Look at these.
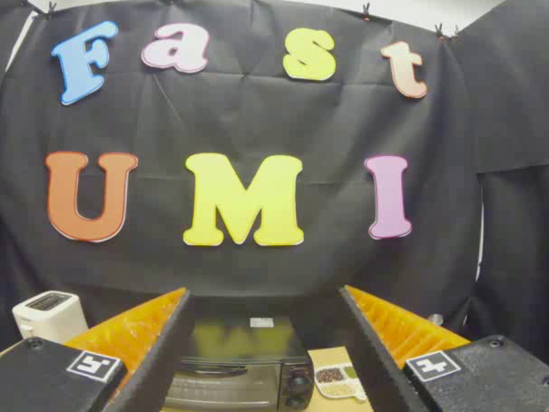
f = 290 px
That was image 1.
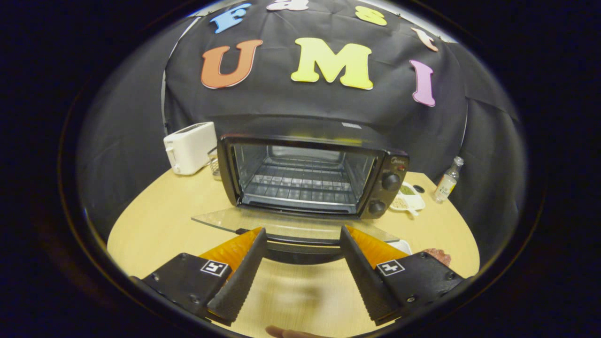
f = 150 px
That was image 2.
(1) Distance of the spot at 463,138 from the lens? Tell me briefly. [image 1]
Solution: The spot at 463,138 sits about 90.9 cm away.
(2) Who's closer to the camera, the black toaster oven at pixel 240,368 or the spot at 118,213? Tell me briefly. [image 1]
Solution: The black toaster oven at pixel 240,368 is nearer.
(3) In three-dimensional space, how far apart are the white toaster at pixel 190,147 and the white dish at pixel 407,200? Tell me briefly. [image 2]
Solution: Around 74.1 cm, point to point.
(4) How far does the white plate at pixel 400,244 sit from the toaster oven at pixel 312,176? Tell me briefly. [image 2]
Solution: Estimated: 30.9 cm.
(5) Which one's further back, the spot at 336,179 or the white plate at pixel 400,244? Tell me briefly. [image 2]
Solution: The spot at 336,179 is deeper.
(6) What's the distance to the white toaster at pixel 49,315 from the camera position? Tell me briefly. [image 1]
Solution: Somewhere near 49.9 cm.
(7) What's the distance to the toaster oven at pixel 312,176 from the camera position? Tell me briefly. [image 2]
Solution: About 43.0 cm.
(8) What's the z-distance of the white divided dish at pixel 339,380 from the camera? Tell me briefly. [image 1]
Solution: Somewhere near 58.4 cm.
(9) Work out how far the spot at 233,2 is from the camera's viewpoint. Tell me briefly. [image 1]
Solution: I'd estimate 83.3 cm.
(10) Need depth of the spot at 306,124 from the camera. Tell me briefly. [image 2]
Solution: That's 34.1 cm.
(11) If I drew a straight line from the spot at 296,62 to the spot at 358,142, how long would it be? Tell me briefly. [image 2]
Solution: They're about 53.8 cm apart.
